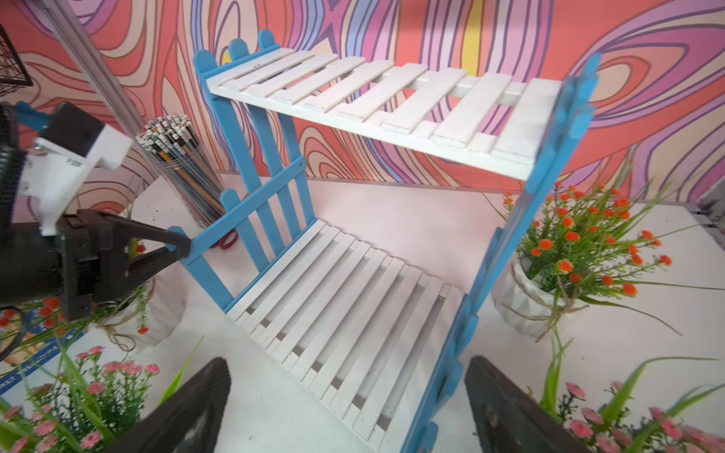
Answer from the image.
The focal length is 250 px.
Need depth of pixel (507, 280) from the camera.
It's roughly 32.8 centimetres from the lens.
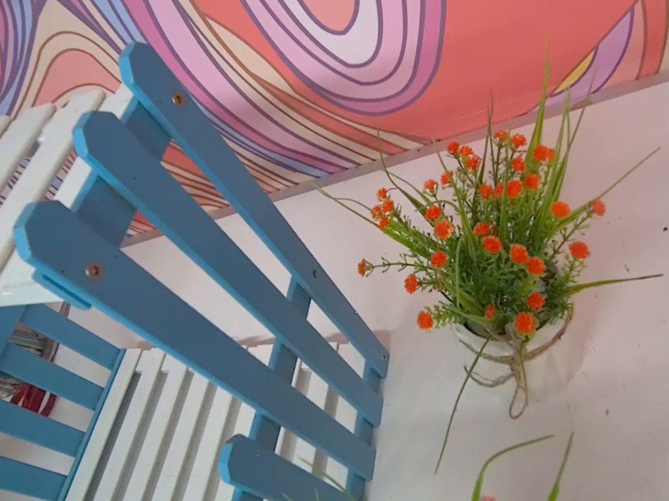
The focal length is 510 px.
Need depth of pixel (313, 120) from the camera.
It's roughly 58.0 centimetres from the lens.
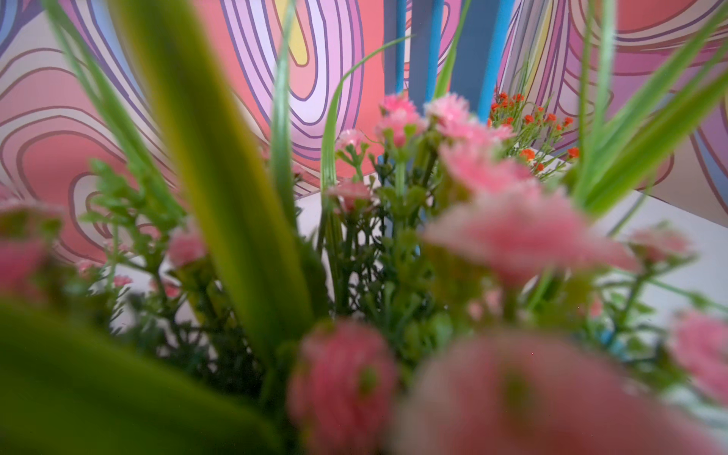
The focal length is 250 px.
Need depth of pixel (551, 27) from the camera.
It's roughly 48.9 centimetres from the lens.
